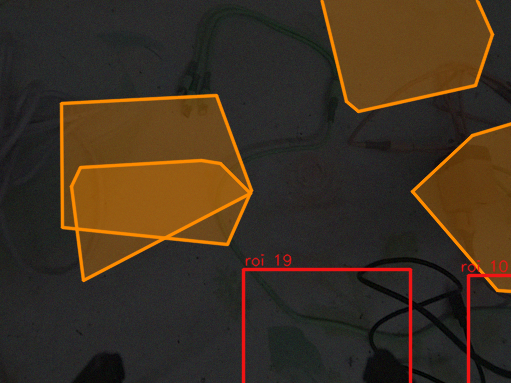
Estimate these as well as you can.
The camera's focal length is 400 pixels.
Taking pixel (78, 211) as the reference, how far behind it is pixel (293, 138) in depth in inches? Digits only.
2.7
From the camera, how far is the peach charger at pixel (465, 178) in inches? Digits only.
13.5
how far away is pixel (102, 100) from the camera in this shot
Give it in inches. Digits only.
12.1
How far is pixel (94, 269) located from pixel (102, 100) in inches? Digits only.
4.7
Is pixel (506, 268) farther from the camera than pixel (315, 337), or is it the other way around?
pixel (506, 268)
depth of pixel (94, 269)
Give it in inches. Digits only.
10.7
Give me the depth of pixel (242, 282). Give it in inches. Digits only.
11.7
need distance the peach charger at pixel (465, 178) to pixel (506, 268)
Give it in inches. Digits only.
3.5
